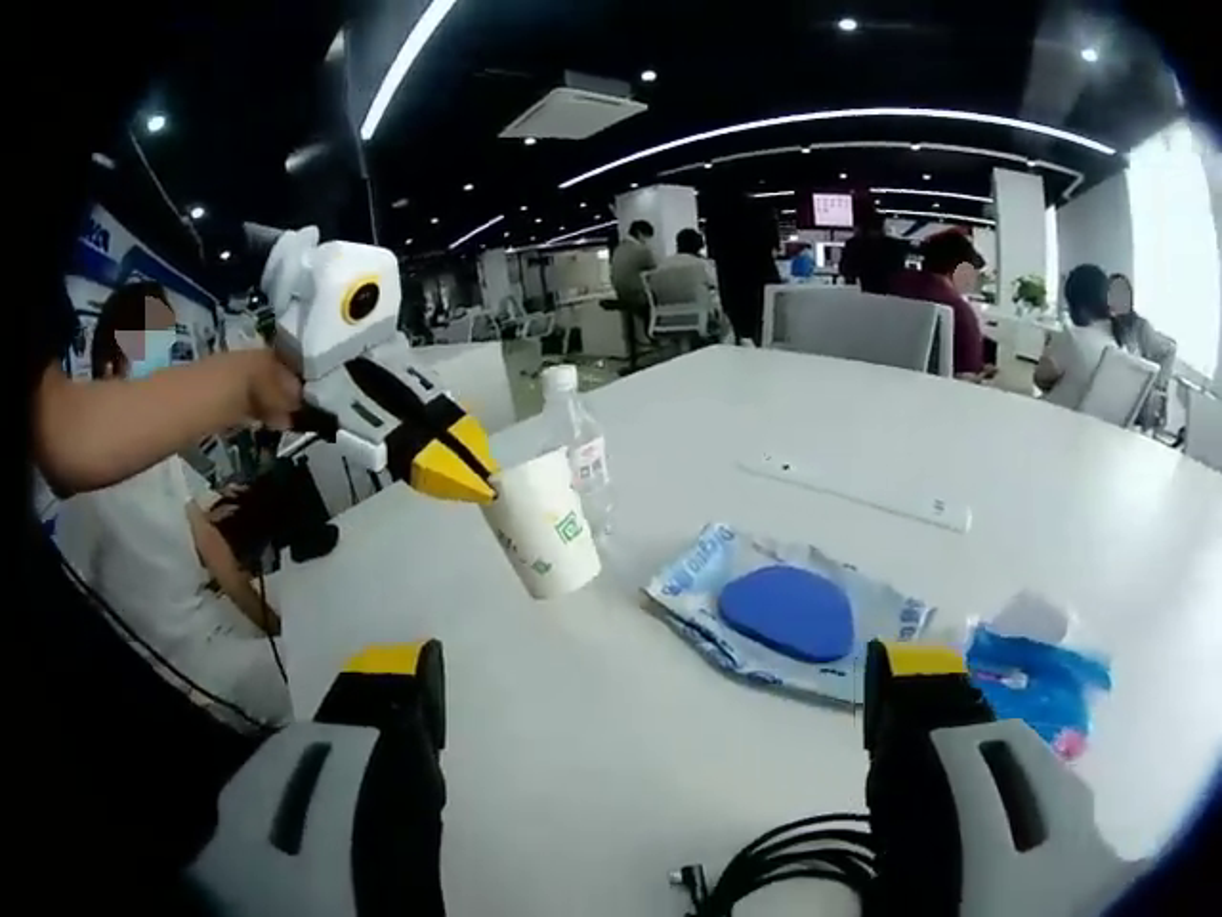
Jaw opening for the paper cup, in cm?
5 cm
Find the depth of the paper cup. Report lengths in cm.
22 cm
